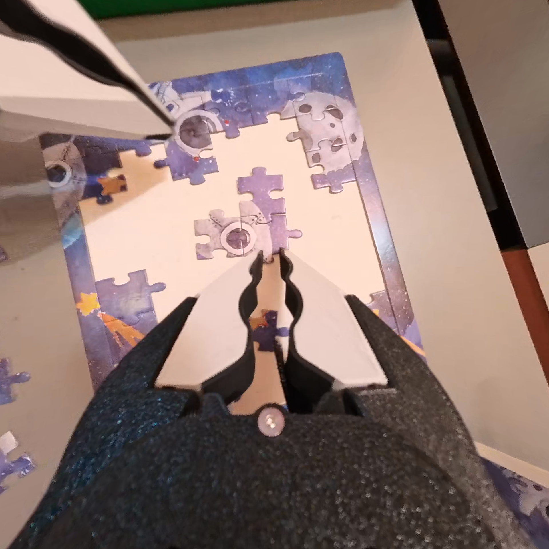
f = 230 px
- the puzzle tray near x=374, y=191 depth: 17 centimetres
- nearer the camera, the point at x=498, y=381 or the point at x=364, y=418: the point at x=364, y=418
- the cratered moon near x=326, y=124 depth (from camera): 17 centimetres
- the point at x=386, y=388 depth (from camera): 6 centimetres
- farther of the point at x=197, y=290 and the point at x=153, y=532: the point at x=197, y=290
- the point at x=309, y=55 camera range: 17 centimetres
